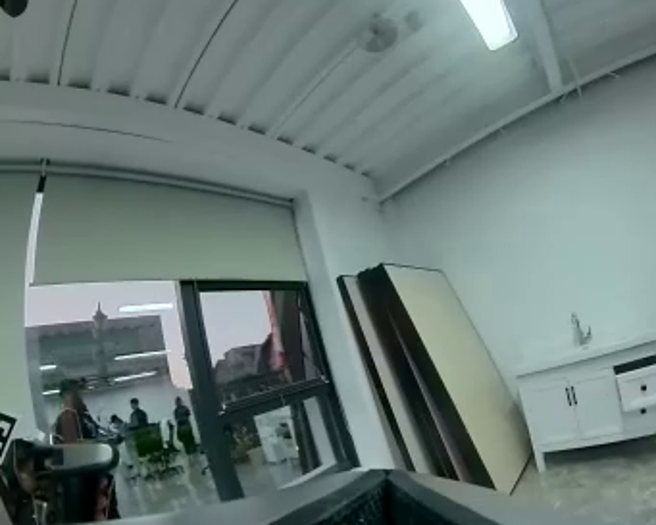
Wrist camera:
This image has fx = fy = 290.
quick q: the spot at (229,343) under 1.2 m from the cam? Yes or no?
no

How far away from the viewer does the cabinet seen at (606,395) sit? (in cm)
The depth is 115.5 cm.

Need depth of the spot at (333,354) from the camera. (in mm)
The spot at (333,354) sits about 2145 mm away.

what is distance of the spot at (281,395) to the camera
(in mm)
Estimated at 1861 mm.

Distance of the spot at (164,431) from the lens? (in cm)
Approximately 144.6 cm.

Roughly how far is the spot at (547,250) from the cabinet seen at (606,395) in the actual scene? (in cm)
Best guess: 123.3 cm.

